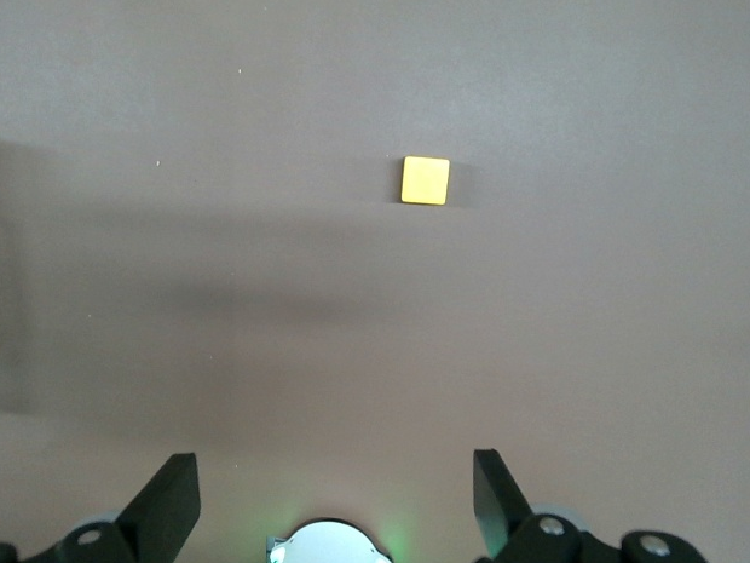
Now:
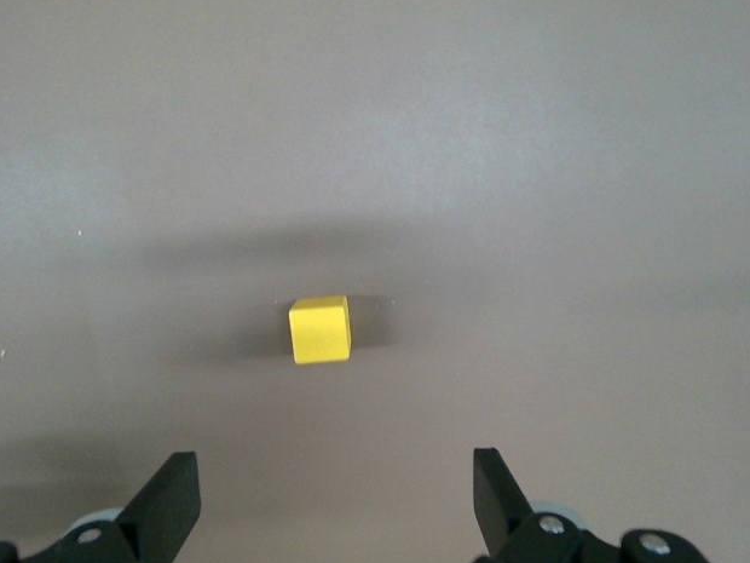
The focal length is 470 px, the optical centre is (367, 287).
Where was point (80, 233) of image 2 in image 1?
[242, 70]
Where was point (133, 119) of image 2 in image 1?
out of view
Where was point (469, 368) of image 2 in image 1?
[533, 239]
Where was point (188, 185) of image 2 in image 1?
[339, 44]
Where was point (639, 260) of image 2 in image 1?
[690, 172]
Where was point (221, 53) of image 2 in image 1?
out of view
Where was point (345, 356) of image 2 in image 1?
[441, 203]
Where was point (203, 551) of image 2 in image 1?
[285, 357]
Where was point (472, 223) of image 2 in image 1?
[562, 117]
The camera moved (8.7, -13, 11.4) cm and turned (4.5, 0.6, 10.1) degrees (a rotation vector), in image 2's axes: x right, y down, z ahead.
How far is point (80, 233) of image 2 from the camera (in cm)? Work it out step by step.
Same point in image 1: (242, 70)
Lens distortion: small
Corrected for the turn = (242, 70) rotated by (-4.5, -0.6, -10.1) degrees = (209, 137)
Disparity in x = 209 − 80 = 129 px
Pixels from centre = 209 − 367 = -158 px
Depth = (focal length × move right − pixels from centre × move ahead) / disparity = (470 × 8.7 − (-158) × 11.4) / 129 = (4089 − (-1801.2)) / 129 = 5890.2 / 129 = 45.7 cm
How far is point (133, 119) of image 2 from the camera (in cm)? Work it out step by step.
Same point in image 1: out of view, so can't triangulate
Estimated depth ≈ 43.0 cm
